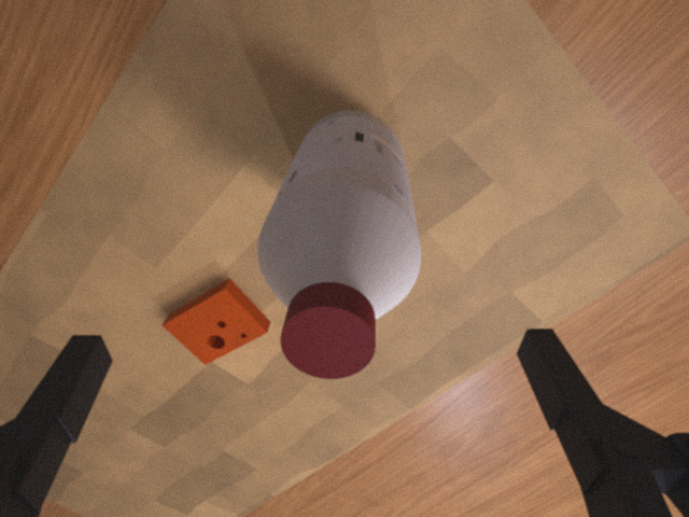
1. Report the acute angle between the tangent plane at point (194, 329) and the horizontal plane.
0 deg
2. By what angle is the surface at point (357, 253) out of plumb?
32 deg
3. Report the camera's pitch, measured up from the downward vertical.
31 deg
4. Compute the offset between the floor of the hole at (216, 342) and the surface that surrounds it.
1.2 cm
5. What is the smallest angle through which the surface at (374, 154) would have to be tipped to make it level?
90 deg
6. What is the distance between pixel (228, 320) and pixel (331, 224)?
20.8 cm
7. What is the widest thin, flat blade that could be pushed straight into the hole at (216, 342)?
1.5 cm
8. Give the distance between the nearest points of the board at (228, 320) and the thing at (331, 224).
9.5 cm
